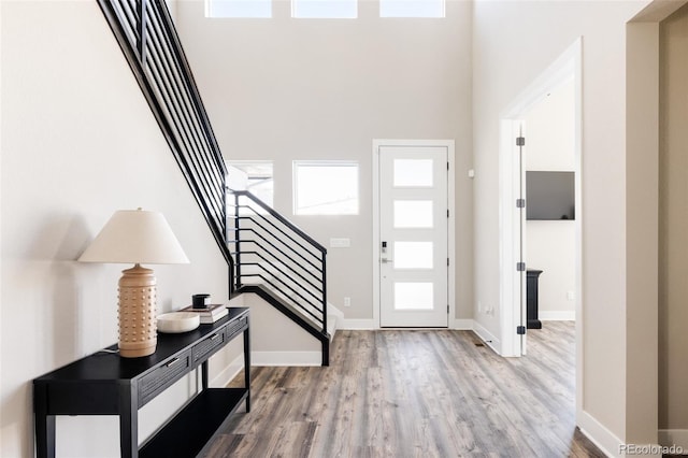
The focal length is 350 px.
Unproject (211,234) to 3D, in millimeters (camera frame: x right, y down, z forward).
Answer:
(-1128, 50, 2982)

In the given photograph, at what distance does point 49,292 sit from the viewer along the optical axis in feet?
4.58

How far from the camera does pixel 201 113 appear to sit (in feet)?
9.50

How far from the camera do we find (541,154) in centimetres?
518

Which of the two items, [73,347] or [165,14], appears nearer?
[73,347]

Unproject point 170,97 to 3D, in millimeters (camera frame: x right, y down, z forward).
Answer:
(-1131, -858, 2287)

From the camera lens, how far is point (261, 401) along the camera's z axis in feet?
9.10

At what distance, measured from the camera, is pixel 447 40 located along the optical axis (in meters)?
4.85

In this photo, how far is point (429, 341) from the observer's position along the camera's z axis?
14.1 ft

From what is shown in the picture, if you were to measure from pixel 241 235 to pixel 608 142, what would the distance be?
13.6 ft

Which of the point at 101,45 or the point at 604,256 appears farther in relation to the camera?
the point at 604,256

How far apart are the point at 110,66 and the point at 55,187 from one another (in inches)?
29.6

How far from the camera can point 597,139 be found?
2.19 meters

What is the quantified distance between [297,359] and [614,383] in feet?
8.50

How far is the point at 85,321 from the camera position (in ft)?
5.19

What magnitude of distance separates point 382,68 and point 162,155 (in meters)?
3.56

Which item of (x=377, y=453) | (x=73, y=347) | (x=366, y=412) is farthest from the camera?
(x=366, y=412)

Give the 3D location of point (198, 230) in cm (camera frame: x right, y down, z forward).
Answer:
(-113, 1, 273)

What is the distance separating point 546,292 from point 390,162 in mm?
3033

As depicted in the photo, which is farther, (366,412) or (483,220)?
(483,220)

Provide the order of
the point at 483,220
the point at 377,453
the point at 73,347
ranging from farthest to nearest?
the point at 483,220 → the point at 377,453 → the point at 73,347

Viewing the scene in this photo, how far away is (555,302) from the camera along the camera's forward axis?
5219 mm

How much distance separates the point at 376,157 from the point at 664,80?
10.4 ft
